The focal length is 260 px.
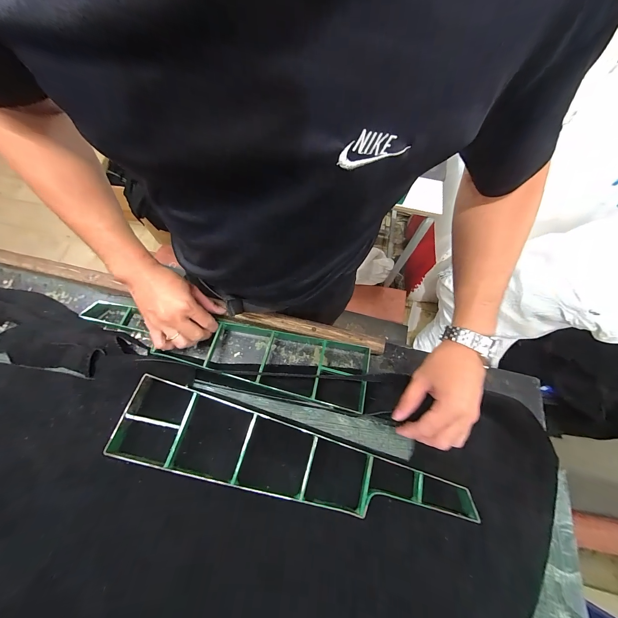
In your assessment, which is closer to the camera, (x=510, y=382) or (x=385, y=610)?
(x=385, y=610)

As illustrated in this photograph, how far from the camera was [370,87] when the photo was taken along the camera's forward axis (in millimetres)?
150

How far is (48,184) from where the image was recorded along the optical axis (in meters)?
0.327

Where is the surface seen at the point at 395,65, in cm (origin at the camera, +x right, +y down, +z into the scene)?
(4.7, -13.3, 14.4)

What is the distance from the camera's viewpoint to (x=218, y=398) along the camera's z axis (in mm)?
375

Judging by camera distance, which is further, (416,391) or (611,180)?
(611,180)

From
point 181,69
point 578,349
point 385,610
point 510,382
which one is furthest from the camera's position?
point 578,349

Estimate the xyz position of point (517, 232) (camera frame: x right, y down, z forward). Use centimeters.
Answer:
(25.6, -9.4, 32.4)

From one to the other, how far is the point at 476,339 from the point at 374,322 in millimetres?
1161

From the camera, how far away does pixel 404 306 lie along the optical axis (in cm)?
156.8

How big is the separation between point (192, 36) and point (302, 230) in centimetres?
13.7

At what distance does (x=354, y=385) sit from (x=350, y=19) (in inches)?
16.36

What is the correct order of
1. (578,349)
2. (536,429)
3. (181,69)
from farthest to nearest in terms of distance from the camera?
(578,349) > (536,429) > (181,69)

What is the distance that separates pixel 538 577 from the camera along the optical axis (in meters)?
0.331

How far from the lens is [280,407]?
0.405 meters

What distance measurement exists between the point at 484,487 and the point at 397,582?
0.540 feet

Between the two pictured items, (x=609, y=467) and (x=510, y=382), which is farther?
(x=609, y=467)

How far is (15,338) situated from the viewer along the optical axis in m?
0.422

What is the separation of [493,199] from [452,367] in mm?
213

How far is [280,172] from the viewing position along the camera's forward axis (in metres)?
0.188

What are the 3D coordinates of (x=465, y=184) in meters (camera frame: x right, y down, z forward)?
(0.213, -0.169, 0.358)

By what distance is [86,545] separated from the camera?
33.1 cm

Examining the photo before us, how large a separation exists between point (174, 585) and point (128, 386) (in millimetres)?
257
